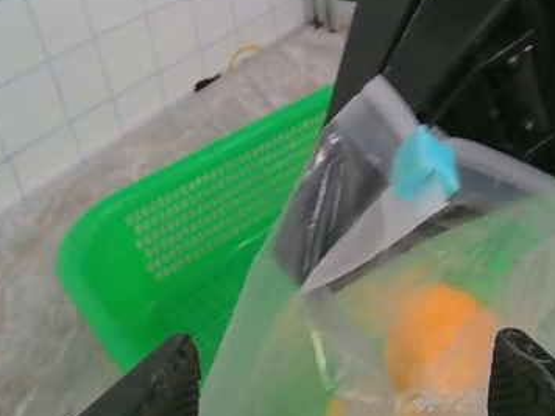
Need to know if the spot at (114, 357) is further from the camera than the spot at (547, 377). Return a boolean.
True
If you measured from the camera, how much farther would the spot at (66, 167) be than the spot at (365, 141)?
605 millimeters.
Estimate the distance from the camera to the spot at (176, 340).
92 millimeters.
Length of the straight line joining the spot at (66, 167) and the spot at (186, 66)?
204 millimeters.
Roughly how far is the spot at (114, 357) from the spot at (365, 141) in the actual scene?
300 millimeters.
